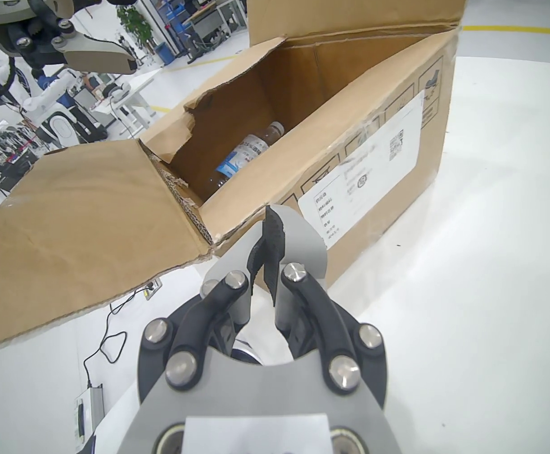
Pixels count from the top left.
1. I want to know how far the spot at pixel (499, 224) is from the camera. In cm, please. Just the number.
20.6
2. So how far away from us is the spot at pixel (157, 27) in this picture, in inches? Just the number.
160.1
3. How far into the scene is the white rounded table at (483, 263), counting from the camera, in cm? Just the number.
19.7
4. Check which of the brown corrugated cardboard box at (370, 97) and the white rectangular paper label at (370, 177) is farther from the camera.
white rectangular paper label
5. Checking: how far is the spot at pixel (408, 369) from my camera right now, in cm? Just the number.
18.1
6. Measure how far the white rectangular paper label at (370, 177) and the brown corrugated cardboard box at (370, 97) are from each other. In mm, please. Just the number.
58
